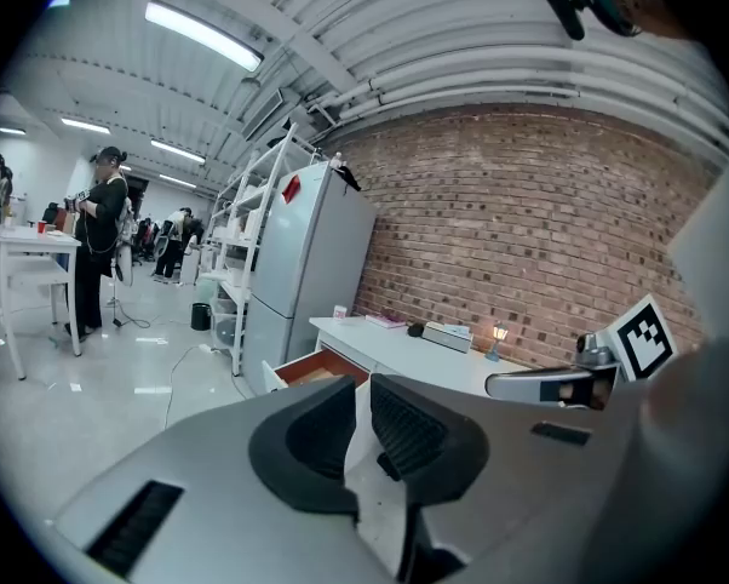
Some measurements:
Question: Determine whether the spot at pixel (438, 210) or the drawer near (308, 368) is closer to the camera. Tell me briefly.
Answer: The drawer near (308, 368), I think.

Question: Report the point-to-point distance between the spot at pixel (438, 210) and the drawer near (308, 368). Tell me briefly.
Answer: About 119.3 centimetres.

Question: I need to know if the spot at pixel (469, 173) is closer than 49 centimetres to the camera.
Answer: nope

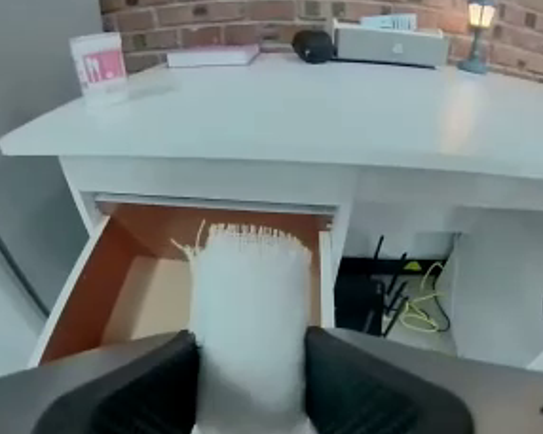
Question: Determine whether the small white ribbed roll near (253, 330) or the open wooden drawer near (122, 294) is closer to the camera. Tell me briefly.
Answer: The small white ribbed roll, I think.

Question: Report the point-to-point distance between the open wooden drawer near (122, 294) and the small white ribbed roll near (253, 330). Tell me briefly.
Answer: About 36.7 centimetres.

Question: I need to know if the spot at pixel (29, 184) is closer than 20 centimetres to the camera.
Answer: nope

